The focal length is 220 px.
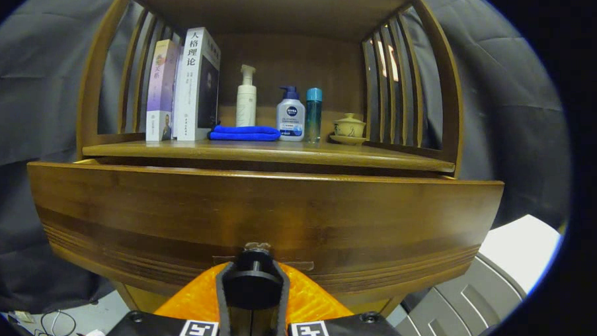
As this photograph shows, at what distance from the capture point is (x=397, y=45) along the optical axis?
0.363 metres

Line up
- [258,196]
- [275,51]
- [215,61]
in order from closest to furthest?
[258,196] → [215,61] → [275,51]

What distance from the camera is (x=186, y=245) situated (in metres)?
0.134

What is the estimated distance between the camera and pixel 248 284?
9.9 centimetres

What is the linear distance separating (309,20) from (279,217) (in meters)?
0.565

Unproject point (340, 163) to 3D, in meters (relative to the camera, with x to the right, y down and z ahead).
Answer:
(0.047, -0.006, 0.241)

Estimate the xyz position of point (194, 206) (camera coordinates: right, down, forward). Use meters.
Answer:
(-0.069, 0.029, 0.130)

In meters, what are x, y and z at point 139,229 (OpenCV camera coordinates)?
(-0.120, 0.054, 0.128)

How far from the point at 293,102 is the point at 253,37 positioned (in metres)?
0.304

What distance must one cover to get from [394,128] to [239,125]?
33.3 centimetres

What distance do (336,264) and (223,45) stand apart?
2.117 ft

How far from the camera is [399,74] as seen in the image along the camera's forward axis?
379 millimetres

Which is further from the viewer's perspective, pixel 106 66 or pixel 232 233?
pixel 106 66

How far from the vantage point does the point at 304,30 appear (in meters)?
0.499

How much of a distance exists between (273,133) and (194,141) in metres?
0.149

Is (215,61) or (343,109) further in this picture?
(343,109)

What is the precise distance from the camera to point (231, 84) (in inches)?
20.63

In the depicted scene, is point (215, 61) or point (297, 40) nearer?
point (215, 61)

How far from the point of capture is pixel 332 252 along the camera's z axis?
0.486 ft

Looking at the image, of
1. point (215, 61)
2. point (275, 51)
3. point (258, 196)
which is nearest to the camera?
point (258, 196)

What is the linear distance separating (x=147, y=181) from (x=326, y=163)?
17.8 cm

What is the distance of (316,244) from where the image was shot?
14.5 centimetres

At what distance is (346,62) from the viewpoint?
1.810ft
